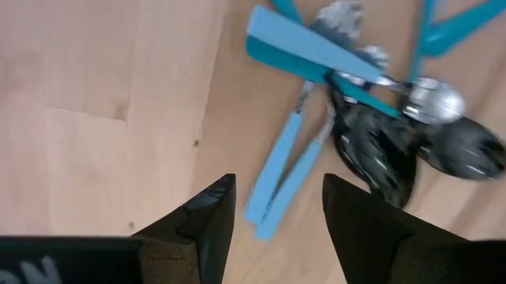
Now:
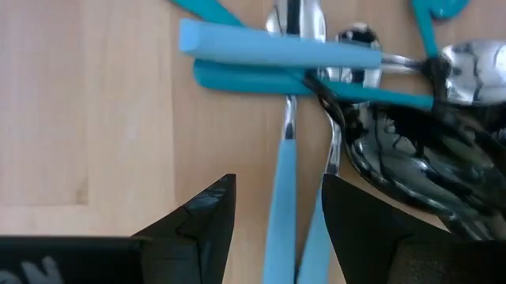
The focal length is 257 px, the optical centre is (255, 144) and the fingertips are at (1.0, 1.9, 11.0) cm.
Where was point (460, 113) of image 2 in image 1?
[408, 124]
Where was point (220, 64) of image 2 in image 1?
[271, 46]
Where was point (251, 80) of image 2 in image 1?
[289, 64]
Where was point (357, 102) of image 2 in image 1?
[353, 103]
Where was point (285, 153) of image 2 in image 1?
[292, 123]
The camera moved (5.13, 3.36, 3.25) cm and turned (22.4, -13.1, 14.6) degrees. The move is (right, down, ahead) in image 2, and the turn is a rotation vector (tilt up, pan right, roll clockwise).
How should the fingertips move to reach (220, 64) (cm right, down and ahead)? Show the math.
Same point in image 1: (271, 46)
Lens distortion: small
Corrected for the turn = (271, 46) rotated by (-22.4, 13.1, -14.6) degrees = (317, 141)
Shift in x = 317 - 220 = 97 px
Pixels from centre = 317 - 255 = 62 px
Depth = (focal length × move right - pixels from centre × move ahead) / shift = (257 × 5.13 - 62 × 3.25) / 97 = (1318.41 - 201.5) / 97 = 1116.91 / 97 = 11.5 cm
Right of the camera = (x - centre x) × depth / focal length = (220 - 255) × 11.5 / 257 = -1.6 cm
Down from the camera = (y - centre y) × depth / focal length = (64 - 144) × 11.5 / 257 = -3.6 cm
Offset = (right, down, depth) - fingertips = (-1.6, -3.6, 11.5) - (1.0, 1.9, 11.0) = (-2.6, -5.5, 0.5) cm
If I closed now, would that point be between the fingertips? no
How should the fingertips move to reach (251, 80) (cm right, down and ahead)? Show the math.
Same point in image 1: (289, 64)
Lens distortion: small
Corrected for the turn = (289, 64) rotated by (-22.4, 13.1, -14.6) degrees = (340, 151)
Shift in x = 340 - 251 = 89 px
Pixels from centre = 340 - 255 = 85 px
Depth = (focal length × move right - pixels from centre × move ahead) / shift = (257 × 5.13 - 85 × 3.25) / 89 = (1318.41 - 276.25) / 89 = 1042.16 / 89 = 11.7 cm
Right of the camera = (x - centre x) × depth / focal length = (251 - 255) × 11.7 / 257 = -0.2 cm
Down from the camera = (y - centre y) × depth / focal length = (80 - 144) × 11.7 / 257 = -2.9 cm
Offset = (right, down, depth) - fingertips = (-0.2, -2.9, 11.7) - (1.0, 1.9, 11.0) = (-1.2, -4.8, 0.7) cm
If I closed now, would that point be between the fingertips? no
